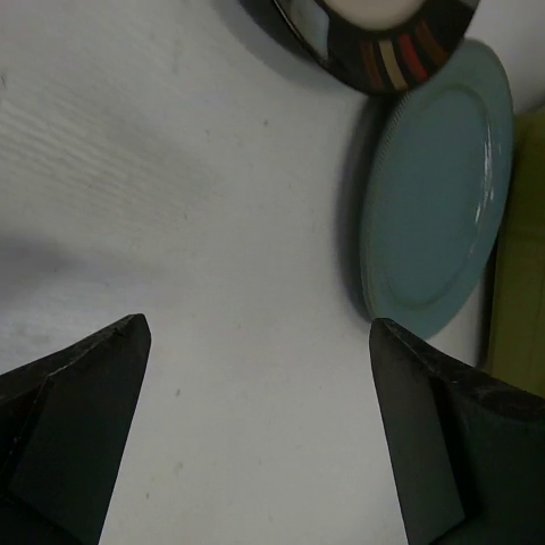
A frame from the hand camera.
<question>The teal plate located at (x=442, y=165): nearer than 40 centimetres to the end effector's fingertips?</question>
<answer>yes</answer>
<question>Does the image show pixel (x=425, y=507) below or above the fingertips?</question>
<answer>below</answer>
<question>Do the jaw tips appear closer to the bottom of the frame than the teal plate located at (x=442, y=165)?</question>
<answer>yes</answer>
